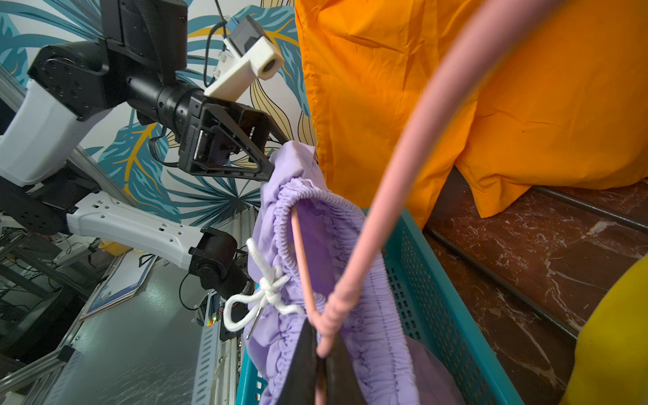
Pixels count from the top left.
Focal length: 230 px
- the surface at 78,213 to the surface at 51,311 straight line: 205 centimetres
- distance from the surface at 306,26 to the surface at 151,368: 67 centimetres
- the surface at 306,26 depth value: 39 centimetres
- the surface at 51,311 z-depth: 159 centimetres
